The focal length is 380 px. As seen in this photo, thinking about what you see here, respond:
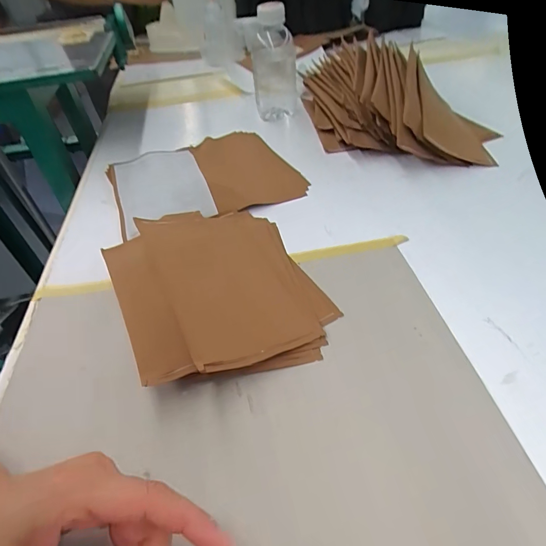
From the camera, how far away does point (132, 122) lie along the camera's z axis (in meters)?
0.751

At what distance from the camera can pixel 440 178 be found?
0.497m

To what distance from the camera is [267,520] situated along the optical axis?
0.761ft

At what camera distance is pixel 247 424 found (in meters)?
0.276

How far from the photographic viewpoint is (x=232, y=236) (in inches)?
15.77

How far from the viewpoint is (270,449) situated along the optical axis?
26.5cm

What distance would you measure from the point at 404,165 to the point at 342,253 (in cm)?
19.0

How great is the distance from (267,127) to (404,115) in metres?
0.284

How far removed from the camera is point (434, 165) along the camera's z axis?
0.495 m

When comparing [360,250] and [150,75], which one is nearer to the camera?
[360,250]

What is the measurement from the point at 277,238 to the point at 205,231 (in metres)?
0.078

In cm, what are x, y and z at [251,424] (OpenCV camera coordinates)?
(-1.6, 11.1, 27.6)

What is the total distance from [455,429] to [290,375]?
0.413ft

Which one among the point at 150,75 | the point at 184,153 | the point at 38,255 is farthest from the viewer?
the point at 38,255

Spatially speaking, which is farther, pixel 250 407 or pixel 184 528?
pixel 250 407

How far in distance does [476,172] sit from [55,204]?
1054 millimetres

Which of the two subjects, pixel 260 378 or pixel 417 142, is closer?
pixel 260 378

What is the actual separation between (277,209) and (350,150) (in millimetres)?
157

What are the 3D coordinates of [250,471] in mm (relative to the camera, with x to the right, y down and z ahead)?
(-15, 133, 254)

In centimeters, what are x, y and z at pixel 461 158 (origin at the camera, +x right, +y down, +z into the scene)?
(24.7, -15.1, 49.7)

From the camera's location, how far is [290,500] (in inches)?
9.52

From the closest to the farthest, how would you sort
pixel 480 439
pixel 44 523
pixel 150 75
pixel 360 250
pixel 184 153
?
pixel 44 523 < pixel 480 439 < pixel 360 250 < pixel 184 153 < pixel 150 75

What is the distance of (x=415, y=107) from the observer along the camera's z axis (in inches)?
19.07
